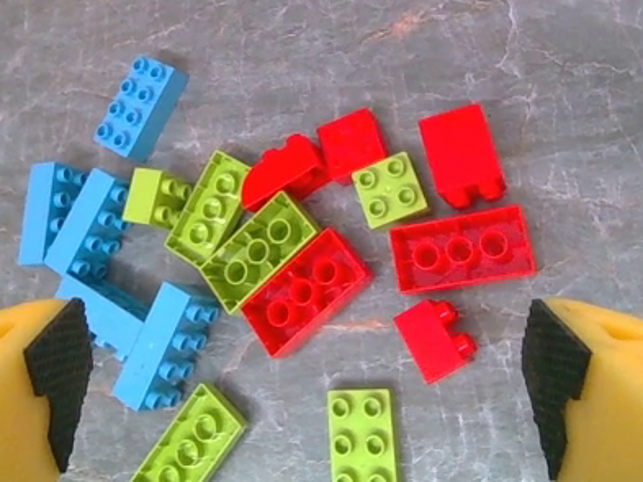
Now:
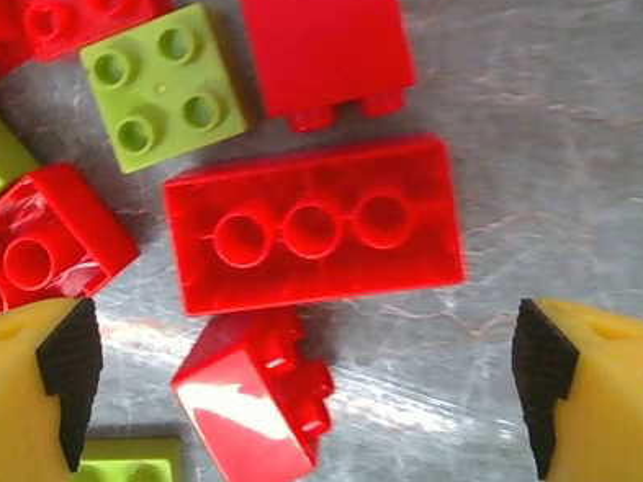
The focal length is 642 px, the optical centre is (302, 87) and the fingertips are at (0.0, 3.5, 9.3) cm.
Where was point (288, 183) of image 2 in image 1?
[447, 228]
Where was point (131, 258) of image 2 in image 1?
[372, 275]
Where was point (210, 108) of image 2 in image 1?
[410, 194]
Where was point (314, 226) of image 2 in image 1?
[460, 249]
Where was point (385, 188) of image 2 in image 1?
[493, 231]
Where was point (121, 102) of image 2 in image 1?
[370, 194]
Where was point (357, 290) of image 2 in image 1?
[483, 281]
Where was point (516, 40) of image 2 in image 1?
[561, 167]
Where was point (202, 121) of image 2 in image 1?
[406, 200]
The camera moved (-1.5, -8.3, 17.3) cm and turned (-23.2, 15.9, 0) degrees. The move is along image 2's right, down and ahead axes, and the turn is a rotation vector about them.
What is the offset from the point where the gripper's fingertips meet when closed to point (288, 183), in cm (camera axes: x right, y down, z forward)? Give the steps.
In image 1: (447, 228)
Lens distortion: small
Corrected for the turn = (447, 228) rotated by (23.2, -15.9, 0) degrees = (264, -38)
Shift in y = -38 - 183 = -221 px
Pixels from centre = -38 - 87 = -125 px
Depth = (focal length * move down - pixels from centre * move ahead) / shift = (642 * (-8.3) - (-125) * 17.3) / (-221) = (-5328.6 - (-2162.5)) / (-221) = -3166.1 / (-221) = 14.3 cm
Right of the camera = (x - centre x) * depth / focal length = (288 - 302) * 14.3 / 642 = -0.3 cm
Down from the camera = (y - centre y) * depth / focal length = (183 - 87) * 14.3 / 642 = 2.1 cm
Offset = (right, down, depth) - fingertips = (-0.3, 2.1, 14.3) - (0.0, 3.5, 9.3) = (-0.3, -1.4, 5.0) cm
Between the fingers? no
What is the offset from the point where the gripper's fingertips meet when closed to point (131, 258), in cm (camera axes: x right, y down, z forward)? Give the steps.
In image 1: (372, 275)
Lens distortion: small
Corrected for the turn = (372, 275) rotated by (23.2, -15.9, 0) degrees = (191, 8)
Shift in y = 8 - 258 = -250 px
Pixels from centre = 8 - 87 = -79 px
Depth = (focal length * move down - pixels from centre * move ahead) / shift = (642 * (-8.3) - (-79) * 17.3) / (-250) = (-5328.6 - (-1366.7)) / (-250) = -3961.9 / (-250) = 15.8 cm
Right of the camera = (x - centre x) * depth / focal length = (131 - 302) * 15.8 / 642 = -4.2 cm
Down from the camera = (y - centre y) * depth / focal length = (258 - 87) * 15.8 / 642 = 4.2 cm
Offset = (right, down, depth) - fingertips = (-4.2, 4.2, 15.8) - (0.0, 3.5, 9.3) = (-4.2, 0.7, 6.5) cm
Between the fingers? no
